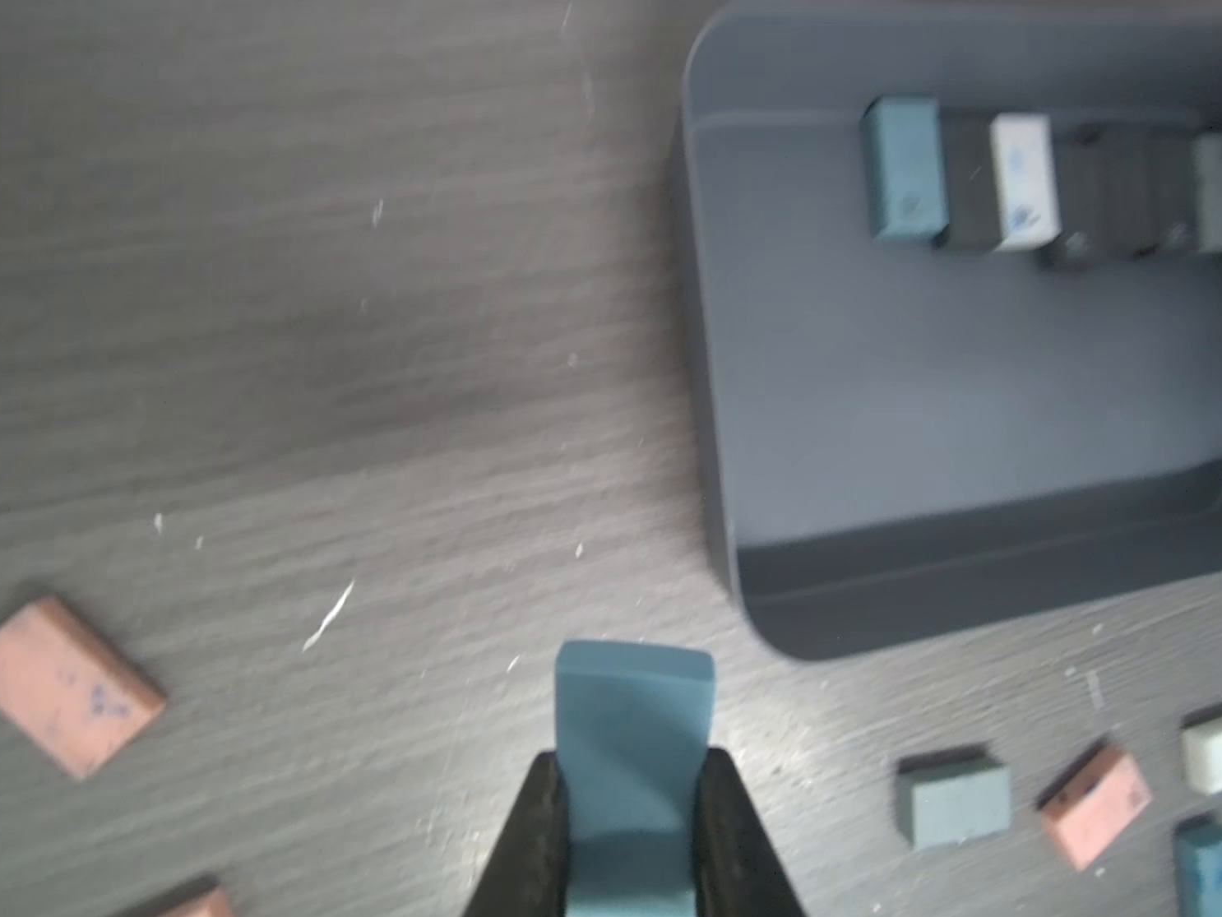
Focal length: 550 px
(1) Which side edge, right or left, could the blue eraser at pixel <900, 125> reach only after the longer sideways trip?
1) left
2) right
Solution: 1) left
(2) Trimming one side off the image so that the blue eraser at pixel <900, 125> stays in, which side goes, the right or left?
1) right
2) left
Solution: 2) left
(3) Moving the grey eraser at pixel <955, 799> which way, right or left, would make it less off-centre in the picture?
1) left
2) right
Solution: 1) left
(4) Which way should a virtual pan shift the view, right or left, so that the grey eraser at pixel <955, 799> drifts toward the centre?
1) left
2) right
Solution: 2) right
